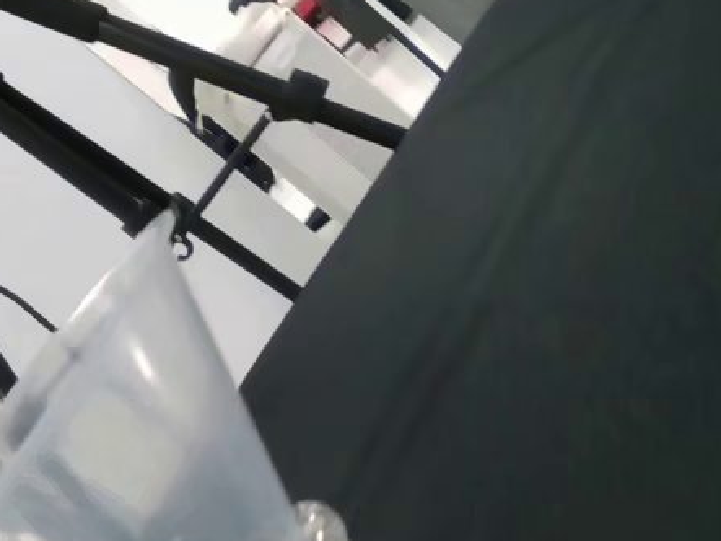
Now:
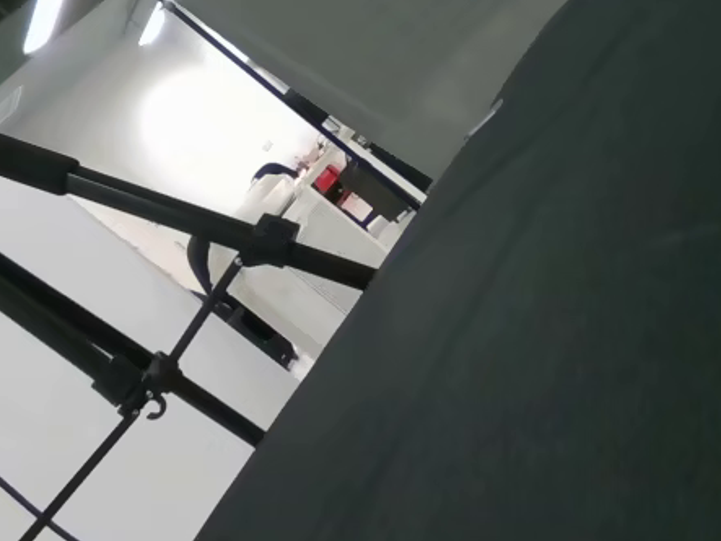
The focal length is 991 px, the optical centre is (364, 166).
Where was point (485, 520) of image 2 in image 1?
[595, 419]
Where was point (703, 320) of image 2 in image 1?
out of view
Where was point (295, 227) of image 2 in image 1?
[324, 83]
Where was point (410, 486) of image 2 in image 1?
[498, 370]
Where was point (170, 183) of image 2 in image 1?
out of view
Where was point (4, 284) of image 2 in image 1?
[30, 126]
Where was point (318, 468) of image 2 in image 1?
[378, 332]
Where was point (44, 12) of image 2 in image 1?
out of view
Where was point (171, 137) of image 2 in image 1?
out of view
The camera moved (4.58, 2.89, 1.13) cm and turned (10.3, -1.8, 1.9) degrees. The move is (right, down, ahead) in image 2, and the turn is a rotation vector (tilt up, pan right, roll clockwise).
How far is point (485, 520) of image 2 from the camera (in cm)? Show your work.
Same point in image 1: (595, 419)
Lens distortion: small
Corrected for the turn = (595, 419) rotated by (-10.3, 1.8, -1.9) degrees = (656, 614)
Disparity in x = 656 − 485 = 171 px
Pixels from centre = 656 − 364 = 292 px
Depth = (focal length × move right − pixels from centre × move ahead) ÷ disparity = (991 × 4.58 − 292 × 1.13) ÷ 171 = (4538.78 − 329.96) ÷ 171 = 4208.82 ÷ 171 = 24.6 cm
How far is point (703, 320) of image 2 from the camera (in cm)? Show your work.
Same point in image 1: out of view, so can't triangulate
Depth ≈ 22.3 cm
